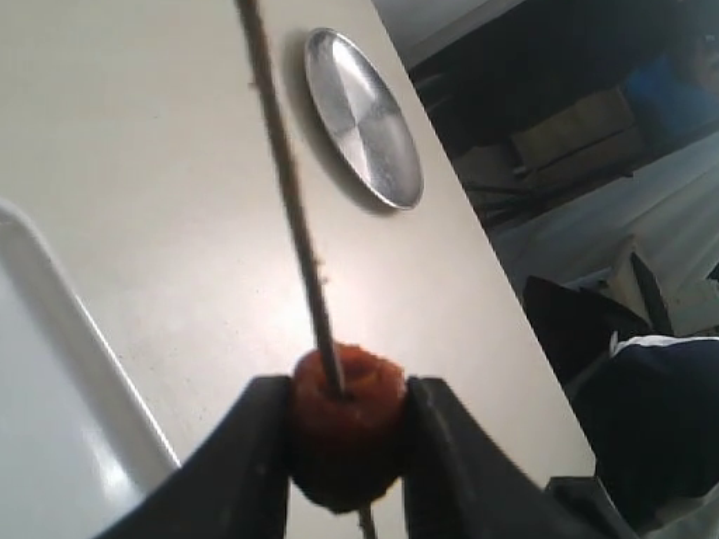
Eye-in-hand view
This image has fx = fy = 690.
1. How far into the scene is the spot at pixel (648, 110), counting from the camera? Tell me briefly.
About 306.1 cm.
2. Estimate the camera's range to the spot at pixel (476, 404). Tell me briefly.
66.9 cm, roughly.
3. Need to know if the spot at pixel (351, 396) is further from the camera than the spot at pixel (77, 212). Return a boolean.
false
4. Camera distance of the spot at pixel (294, 473)? Tell me briefly.
11.4 cm.
5. Camera distance of the spot at pixel (17, 515)? Tell me briefly.
Looks like 27.2 cm.
